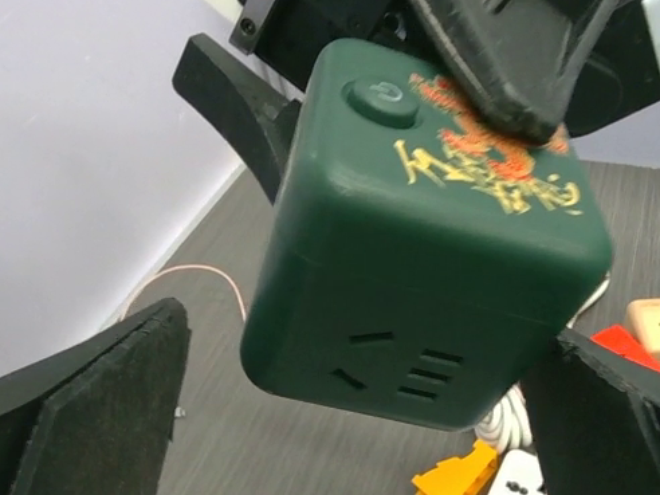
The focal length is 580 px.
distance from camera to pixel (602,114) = 26 cm
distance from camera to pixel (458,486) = 45 cm
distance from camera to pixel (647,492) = 8 cm
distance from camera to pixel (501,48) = 11 cm
